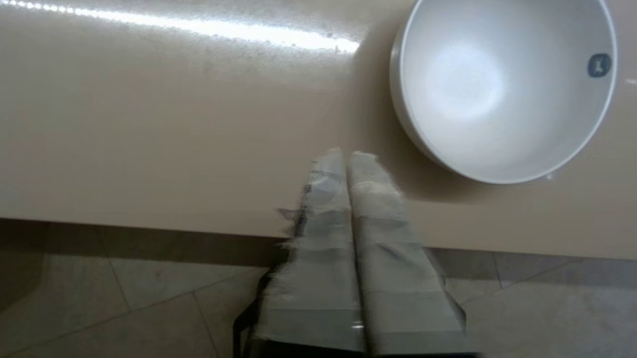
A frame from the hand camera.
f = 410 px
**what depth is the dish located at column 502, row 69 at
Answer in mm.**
roughly 255 millimetres

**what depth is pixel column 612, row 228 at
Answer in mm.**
roughly 305 millimetres

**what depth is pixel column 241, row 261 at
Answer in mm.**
roughly 1160 millimetres

